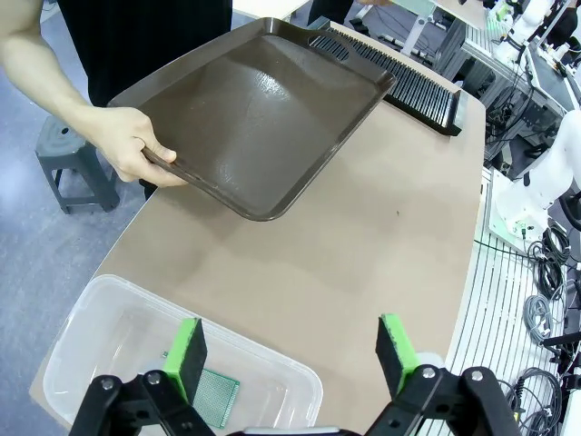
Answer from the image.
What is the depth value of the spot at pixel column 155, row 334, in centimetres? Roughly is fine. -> 44
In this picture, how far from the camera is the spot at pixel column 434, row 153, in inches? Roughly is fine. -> 28
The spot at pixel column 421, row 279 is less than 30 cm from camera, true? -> no
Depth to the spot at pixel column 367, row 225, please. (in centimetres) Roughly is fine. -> 59
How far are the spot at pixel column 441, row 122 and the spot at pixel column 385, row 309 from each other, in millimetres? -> 500
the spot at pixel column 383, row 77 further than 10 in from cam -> yes
